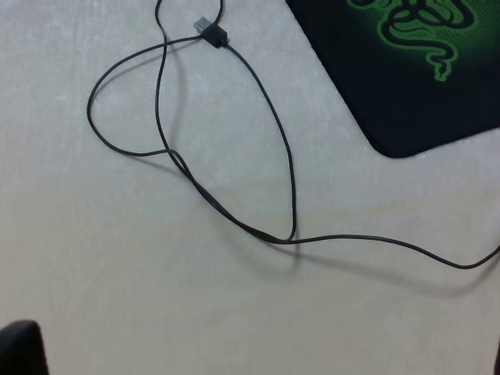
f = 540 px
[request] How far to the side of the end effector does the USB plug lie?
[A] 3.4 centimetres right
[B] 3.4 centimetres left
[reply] B
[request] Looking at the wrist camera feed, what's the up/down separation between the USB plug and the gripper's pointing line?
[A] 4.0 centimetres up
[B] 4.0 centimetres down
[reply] A
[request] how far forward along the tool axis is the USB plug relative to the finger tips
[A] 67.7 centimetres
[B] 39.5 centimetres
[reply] B
